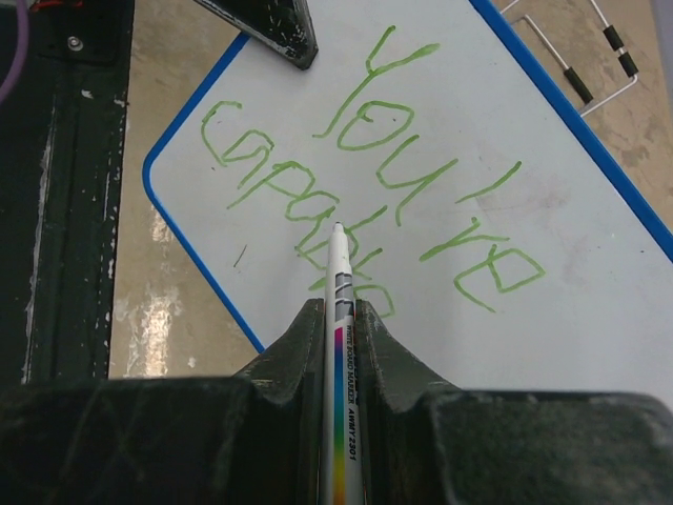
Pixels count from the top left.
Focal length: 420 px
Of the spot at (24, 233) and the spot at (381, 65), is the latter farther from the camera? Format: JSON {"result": false}
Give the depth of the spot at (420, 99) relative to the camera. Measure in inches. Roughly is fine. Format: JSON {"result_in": 7}
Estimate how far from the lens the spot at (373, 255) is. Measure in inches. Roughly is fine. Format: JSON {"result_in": 8}
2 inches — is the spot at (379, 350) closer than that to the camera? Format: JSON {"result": false}
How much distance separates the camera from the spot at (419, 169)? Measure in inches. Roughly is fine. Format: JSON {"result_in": 7}
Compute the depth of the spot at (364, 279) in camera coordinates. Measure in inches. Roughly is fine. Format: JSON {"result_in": 8}
